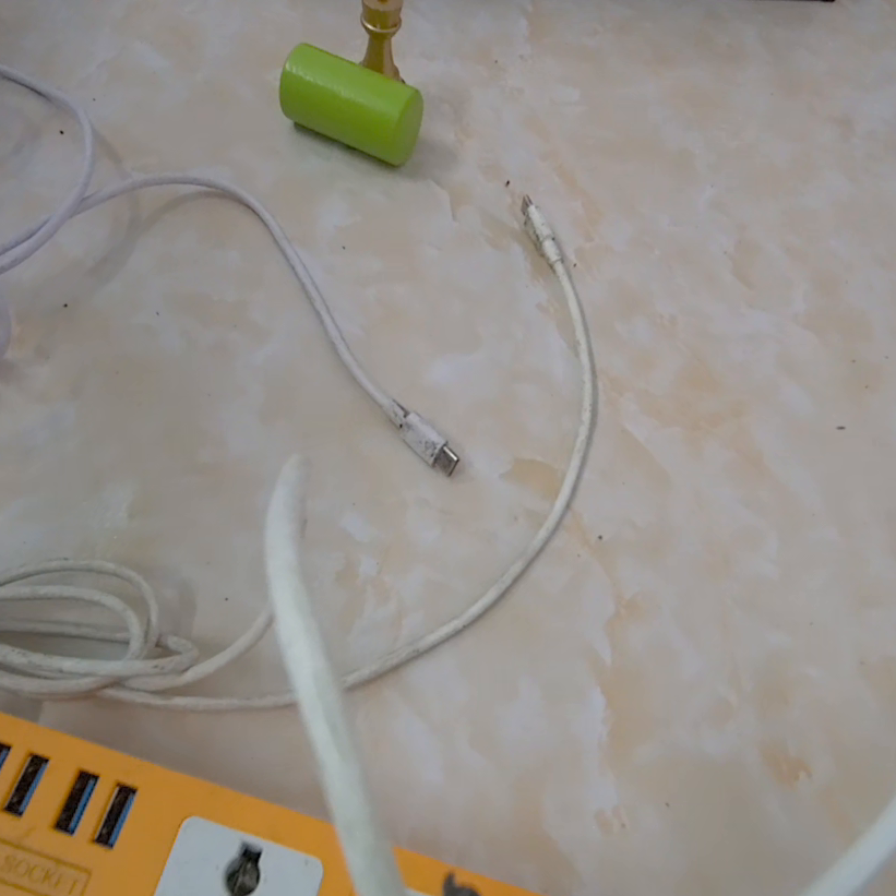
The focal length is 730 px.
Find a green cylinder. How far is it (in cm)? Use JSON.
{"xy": [344, 99], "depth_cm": 30.8}
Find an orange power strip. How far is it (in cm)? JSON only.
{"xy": [118, 895], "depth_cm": 15.4}
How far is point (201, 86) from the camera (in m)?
0.341
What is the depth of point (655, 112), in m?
0.368
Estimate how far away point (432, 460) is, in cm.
25.1
